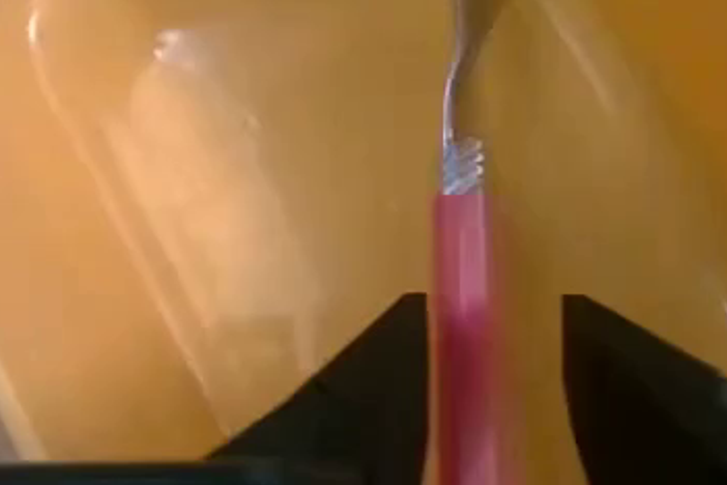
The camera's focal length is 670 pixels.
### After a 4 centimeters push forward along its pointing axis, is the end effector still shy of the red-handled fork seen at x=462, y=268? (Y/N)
N

